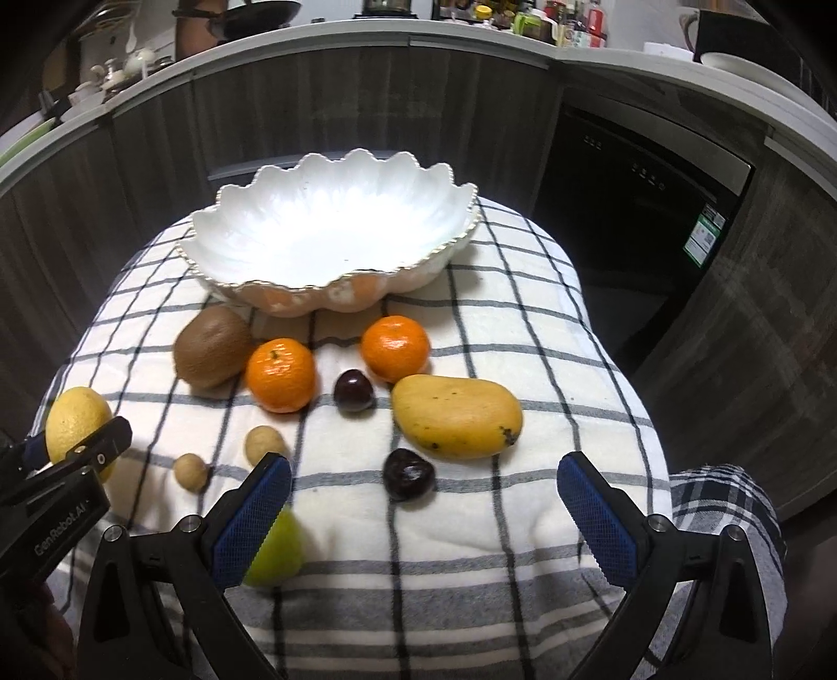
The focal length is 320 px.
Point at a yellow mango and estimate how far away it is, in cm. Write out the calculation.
Pixel: (455, 415)
Edges: (392, 413), (523, 424)
Size in the image = sqrt((523 - 392)^2 + (424 - 413)^2) = 131 px
Actual size: about 7.4 cm
Depth = focal length * actual size / size in the image = 320 * 7.4 / 131 = 18.1 cm
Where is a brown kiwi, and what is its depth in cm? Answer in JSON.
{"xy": [211, 353], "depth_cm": 17.5}
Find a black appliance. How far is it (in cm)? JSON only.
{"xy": [643, 208], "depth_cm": 40.8}
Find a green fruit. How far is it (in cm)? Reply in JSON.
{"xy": [276, 548], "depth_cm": 11.1}
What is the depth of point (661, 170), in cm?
34.0
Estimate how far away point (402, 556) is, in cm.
14.7
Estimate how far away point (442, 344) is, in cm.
24.5
